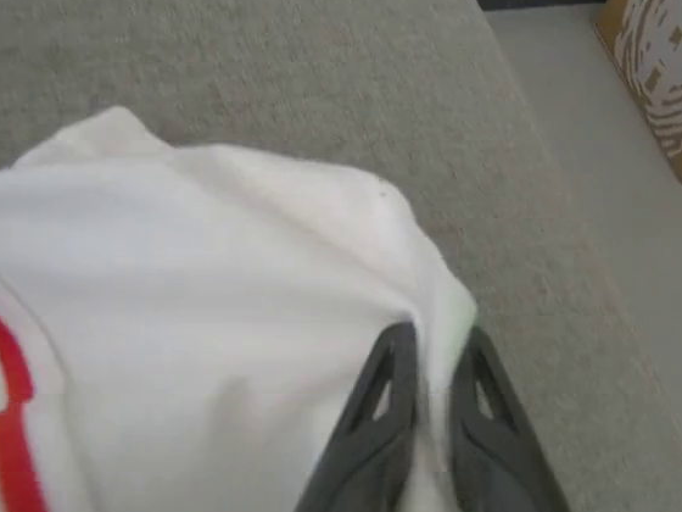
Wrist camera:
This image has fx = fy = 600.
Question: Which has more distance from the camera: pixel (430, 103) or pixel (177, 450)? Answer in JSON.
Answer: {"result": "pixel (430, 103)"}

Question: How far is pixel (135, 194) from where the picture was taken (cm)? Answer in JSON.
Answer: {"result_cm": 13.9}

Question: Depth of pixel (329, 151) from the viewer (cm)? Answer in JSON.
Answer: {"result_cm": 17.9}

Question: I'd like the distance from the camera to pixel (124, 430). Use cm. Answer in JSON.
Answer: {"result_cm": 12.8}

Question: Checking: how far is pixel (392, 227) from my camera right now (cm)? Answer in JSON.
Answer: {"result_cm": 13.8}

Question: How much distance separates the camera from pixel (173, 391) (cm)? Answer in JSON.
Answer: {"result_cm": 13.1}

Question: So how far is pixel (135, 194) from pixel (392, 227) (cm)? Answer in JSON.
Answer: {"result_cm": 5.6}

